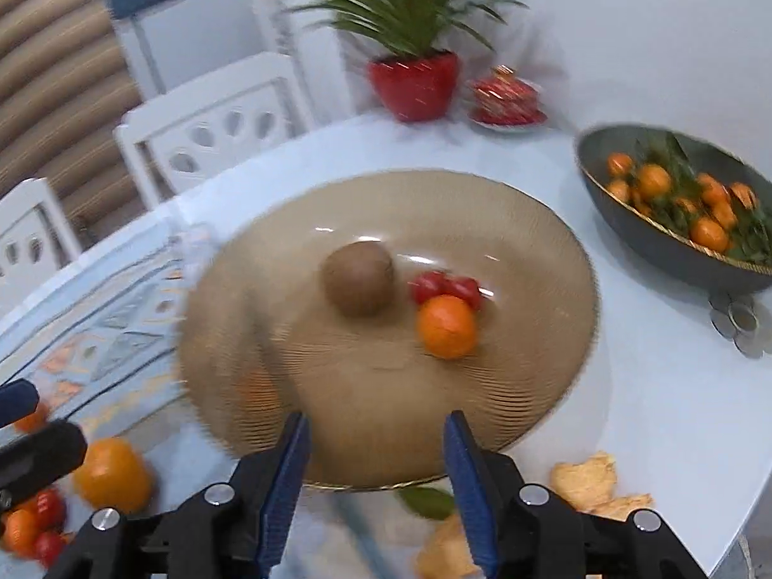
Query: Next: the tomato at pixel (427, 285) or the green leaf at pixel (434, 505), which is closer to the camera?
Result: green leaf
Query: What would you say the width of the large orange at pixel (444, 325) is? Use centimeters. Just the number.
Result: 3.9
Query: Guess how far the large orange at pixel (444, 325) is from the lens. Use centimeters. Just the number.
Result: 24.9
